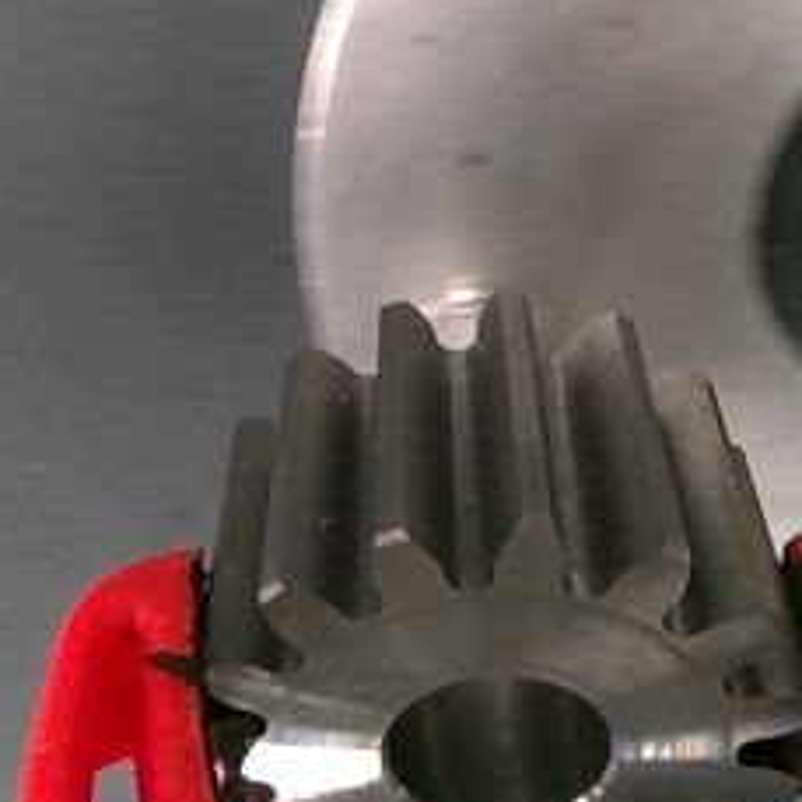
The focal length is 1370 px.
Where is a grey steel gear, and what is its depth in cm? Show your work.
Pixel: (502, 642)
Edge pixels: (230, 702), (765, 524)
Apparent size = √((765 − 230)² + (702 − 524)²) = 564 px
True size ≈ 3.6 cm
Depth = focal length × true size / apparent size = 1370 × 3.6 / 564 = 8.7 cm
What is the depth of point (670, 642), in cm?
8.3
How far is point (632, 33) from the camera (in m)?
0.123
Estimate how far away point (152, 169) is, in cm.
13.7
